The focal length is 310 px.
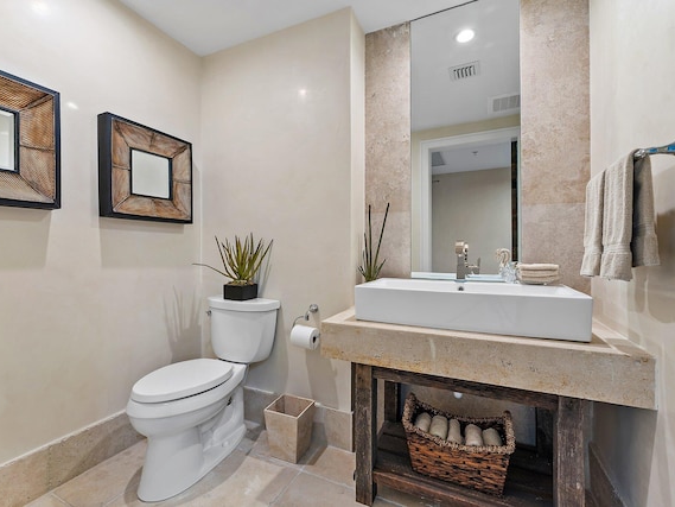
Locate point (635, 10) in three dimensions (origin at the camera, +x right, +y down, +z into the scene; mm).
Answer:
(940, -770, 1027)

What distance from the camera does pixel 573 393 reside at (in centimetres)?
98

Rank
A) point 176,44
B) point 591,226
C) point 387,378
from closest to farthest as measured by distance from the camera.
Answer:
point 591,226 → point 387,378 → point 176,44

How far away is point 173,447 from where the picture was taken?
4.53 ft

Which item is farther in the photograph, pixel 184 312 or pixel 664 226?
pixel 184 312

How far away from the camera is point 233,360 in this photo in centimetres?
176

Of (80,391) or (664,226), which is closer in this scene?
(664,226)

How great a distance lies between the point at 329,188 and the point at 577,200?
3.90ft

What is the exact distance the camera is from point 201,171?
2.12 metres

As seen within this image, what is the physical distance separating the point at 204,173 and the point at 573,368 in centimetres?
218

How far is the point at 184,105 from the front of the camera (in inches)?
78.9

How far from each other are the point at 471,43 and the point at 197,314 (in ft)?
7.58

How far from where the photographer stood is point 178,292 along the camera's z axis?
1970 millimetres

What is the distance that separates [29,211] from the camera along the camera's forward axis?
1292 mm

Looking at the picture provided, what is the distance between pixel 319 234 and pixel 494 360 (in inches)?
41.5

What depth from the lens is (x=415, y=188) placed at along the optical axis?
71.2 inches

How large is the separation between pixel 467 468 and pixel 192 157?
7.40ft

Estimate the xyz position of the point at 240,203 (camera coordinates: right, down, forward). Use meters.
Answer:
(-0.63, -0.32, 1.99)

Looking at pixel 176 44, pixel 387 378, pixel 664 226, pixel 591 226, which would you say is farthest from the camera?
pixel 176 44

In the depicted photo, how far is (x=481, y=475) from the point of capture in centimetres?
124

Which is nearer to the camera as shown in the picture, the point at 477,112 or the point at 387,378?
the point at 387,378

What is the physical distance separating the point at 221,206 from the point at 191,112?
66cm

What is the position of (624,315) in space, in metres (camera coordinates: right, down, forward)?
(1.01, 0.22, 1.14)
